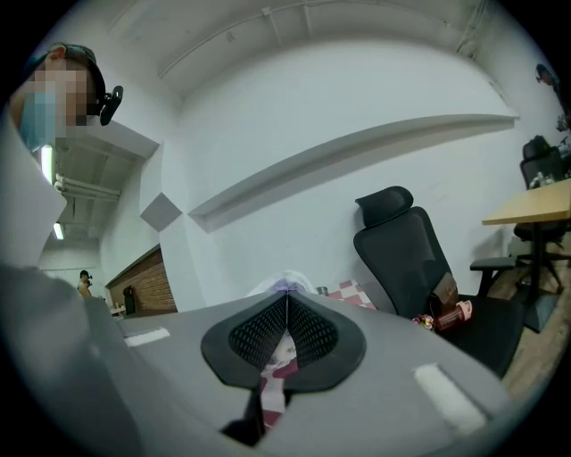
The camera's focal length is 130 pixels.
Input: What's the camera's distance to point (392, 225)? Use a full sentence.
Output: From where the picture was taken, point (392, 225) is about 565 mm away.
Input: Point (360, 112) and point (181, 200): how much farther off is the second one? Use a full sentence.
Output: The depth offset of point (181, 200) relative to point (360, 112) is 234 mm.
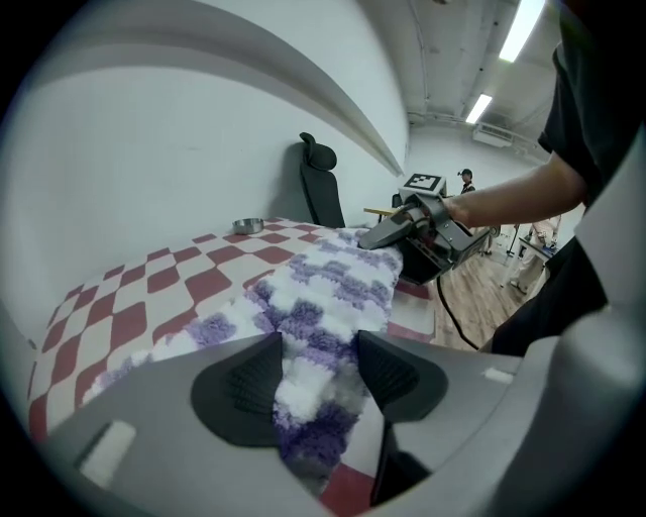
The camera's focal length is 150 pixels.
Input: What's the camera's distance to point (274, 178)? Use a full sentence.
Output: From where the picture was taken, point (274, 178) is about 638 mm away.
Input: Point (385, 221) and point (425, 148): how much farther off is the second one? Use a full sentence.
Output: The depth offset of point (425, 148) relative to point (385, 221) is 2841 mm.
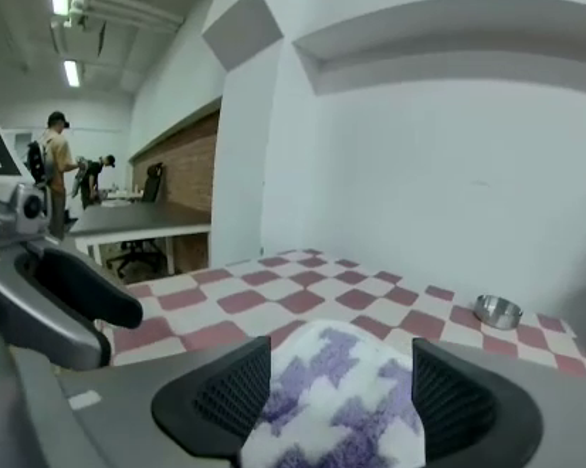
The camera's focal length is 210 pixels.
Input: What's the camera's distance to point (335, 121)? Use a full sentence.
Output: From where the picture was taken, point (335, 121) is about 695 mm away.
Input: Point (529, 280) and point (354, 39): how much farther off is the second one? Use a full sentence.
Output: The depth offset of point (354, 39) relative to point (529, 280) is 212 mm.
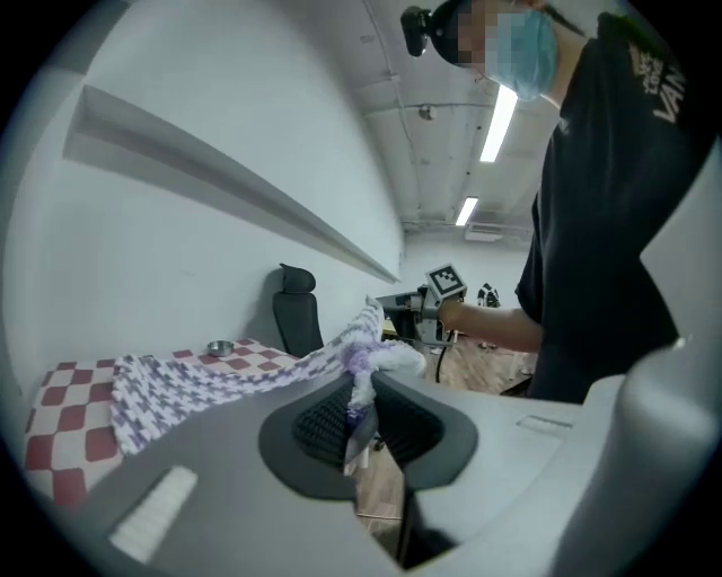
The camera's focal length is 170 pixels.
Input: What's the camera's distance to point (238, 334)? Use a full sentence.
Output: From where the picture was taken, point (238, 334) is about 714 mm away.
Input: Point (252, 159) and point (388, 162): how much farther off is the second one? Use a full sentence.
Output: The depth offset of point (388, 162) relative to point (252, 159) is 1908 mm.
